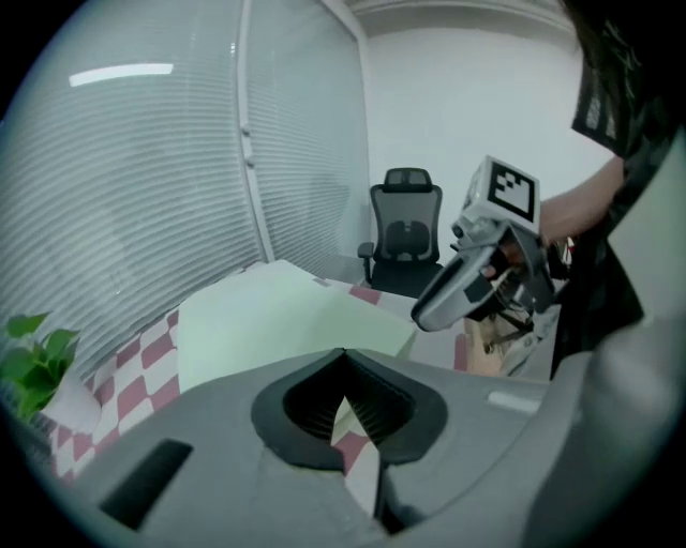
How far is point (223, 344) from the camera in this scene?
0.153 metres

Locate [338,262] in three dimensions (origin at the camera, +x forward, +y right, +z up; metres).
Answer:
(1.104, -0.041, 0.061)

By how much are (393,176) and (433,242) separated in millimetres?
554

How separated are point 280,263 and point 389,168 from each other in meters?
1.292

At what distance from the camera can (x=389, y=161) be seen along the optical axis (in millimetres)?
1150

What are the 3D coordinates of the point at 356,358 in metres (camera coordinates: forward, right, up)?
(0.090, 0.007, -0.052)

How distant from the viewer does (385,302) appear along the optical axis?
29.8 cm

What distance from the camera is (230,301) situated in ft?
0.715

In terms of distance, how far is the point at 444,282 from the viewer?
190mm

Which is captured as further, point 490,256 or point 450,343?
point 450,343

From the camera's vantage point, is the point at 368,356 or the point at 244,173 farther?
the point at 244,173

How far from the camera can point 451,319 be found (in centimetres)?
13.7

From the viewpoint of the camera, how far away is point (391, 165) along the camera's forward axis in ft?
3.810

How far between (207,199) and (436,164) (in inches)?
57.85

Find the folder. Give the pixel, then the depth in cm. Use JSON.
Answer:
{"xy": [268, 321], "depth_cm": 18.4}

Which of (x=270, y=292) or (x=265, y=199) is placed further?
(x=265, y=199)

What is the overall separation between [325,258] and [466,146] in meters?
1.423

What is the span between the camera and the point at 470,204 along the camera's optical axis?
5.52 inches
